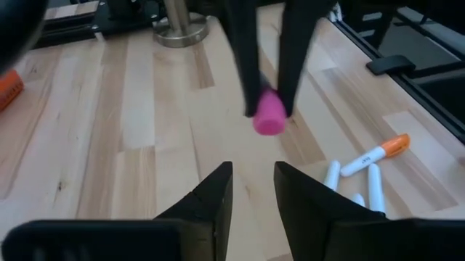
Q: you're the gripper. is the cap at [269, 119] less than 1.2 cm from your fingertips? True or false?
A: False
